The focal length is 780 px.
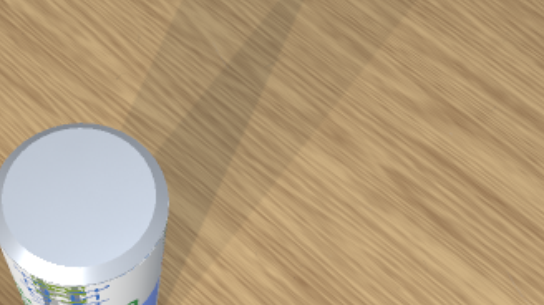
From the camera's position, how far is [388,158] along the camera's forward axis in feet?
1.327

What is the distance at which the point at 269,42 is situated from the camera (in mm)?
426

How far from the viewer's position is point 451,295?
375mm

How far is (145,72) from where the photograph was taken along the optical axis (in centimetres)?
40.4

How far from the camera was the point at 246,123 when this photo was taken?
40.0 cm

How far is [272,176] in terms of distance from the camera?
38.9cm

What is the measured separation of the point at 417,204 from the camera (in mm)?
395

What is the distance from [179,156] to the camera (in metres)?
0.385

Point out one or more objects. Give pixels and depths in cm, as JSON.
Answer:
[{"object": "can", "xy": [83, 241], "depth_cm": 21.8}]
